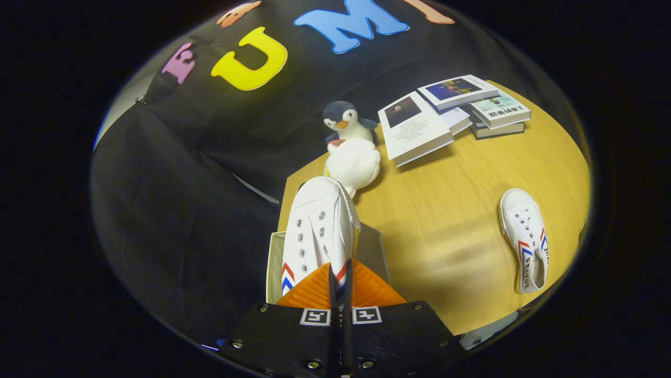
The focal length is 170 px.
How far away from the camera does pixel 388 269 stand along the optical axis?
339 millimetres

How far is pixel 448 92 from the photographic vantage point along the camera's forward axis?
1.091ft

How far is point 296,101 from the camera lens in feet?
1.900

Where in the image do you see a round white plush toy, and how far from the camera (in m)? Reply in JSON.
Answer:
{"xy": [354, 164], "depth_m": 0.431}

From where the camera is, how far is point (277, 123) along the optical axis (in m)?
0.661

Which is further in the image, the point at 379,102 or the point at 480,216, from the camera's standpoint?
the point at 379,102

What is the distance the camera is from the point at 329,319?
0.061 meters

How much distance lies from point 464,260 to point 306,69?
2.621 feet

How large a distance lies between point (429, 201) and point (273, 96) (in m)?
0.694

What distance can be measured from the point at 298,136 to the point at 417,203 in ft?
2.014

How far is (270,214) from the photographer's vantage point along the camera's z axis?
982 millimetres

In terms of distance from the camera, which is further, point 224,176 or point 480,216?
point 224,176

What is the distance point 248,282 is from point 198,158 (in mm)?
813

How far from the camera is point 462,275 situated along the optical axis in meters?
0.234

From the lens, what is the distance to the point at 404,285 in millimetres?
299

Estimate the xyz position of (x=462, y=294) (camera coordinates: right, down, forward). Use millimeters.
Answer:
(235, 218, 211)

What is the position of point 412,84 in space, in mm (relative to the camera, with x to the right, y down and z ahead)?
(286, -508, 504)
